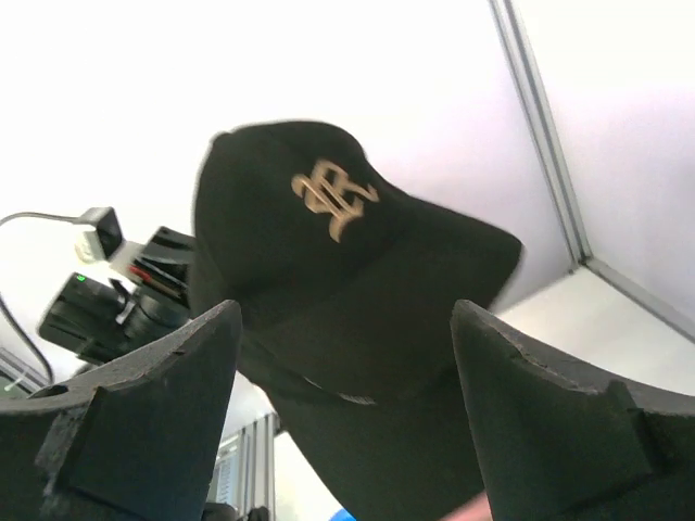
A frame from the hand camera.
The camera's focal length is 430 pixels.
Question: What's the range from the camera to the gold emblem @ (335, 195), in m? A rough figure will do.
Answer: 0.27m

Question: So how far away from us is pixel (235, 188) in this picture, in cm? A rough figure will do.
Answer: 28cm

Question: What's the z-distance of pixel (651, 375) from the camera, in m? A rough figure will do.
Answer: 0.60m

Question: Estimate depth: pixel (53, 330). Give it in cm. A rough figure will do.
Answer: 40cm

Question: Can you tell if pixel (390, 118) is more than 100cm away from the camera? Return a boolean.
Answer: false

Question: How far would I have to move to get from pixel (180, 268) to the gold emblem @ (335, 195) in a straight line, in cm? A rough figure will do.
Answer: 19cm

